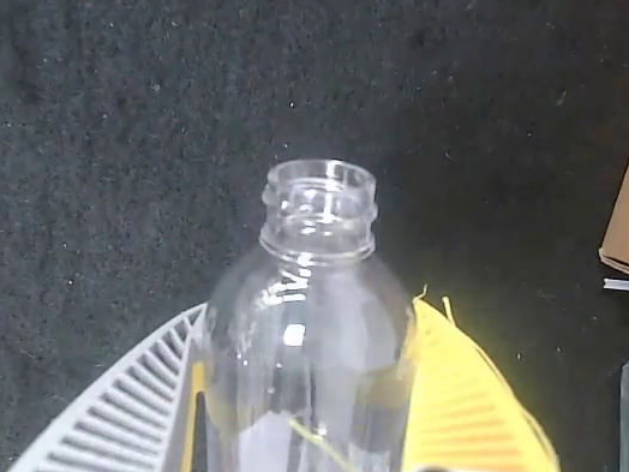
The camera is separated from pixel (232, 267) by 7in.
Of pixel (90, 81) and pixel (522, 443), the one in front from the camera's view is pixel (522, 443).
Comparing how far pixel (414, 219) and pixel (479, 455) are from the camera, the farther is pixel (414, 219).
